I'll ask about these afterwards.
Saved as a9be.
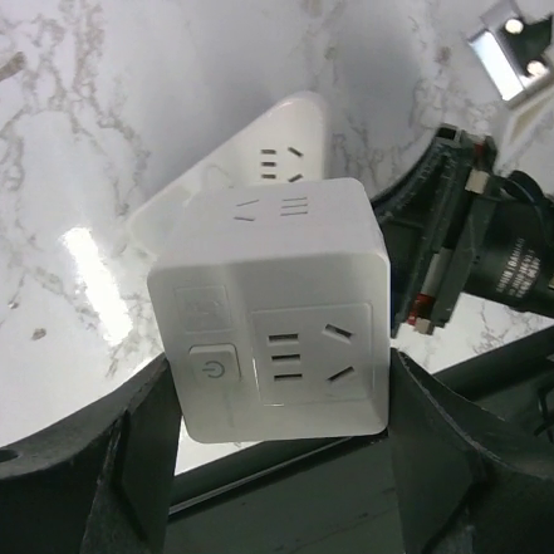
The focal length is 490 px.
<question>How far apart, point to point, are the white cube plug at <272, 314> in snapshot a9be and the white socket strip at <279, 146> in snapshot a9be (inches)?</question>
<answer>5.9 inches</answer>
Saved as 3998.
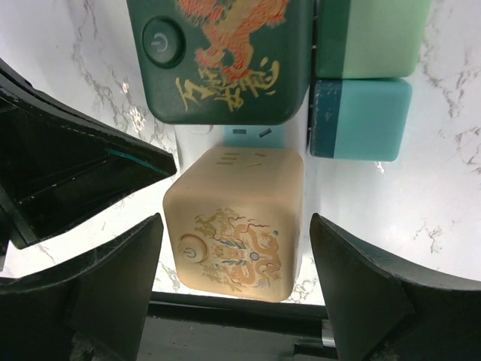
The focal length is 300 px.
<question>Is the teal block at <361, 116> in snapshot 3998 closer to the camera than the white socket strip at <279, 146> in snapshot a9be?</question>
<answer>Yes</answer>
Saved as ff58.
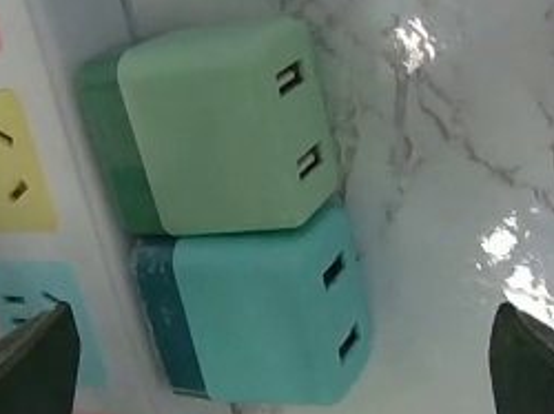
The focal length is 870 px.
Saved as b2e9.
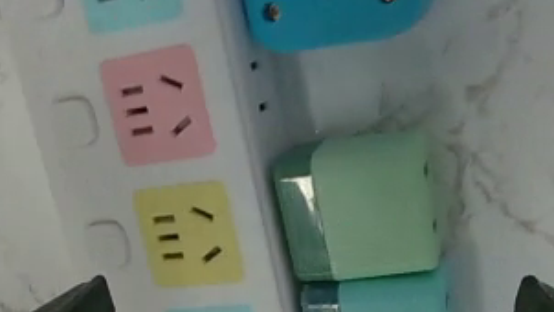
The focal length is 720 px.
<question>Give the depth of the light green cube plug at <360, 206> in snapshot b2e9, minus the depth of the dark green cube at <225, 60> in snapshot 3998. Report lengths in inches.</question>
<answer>4.8 inches</answer>
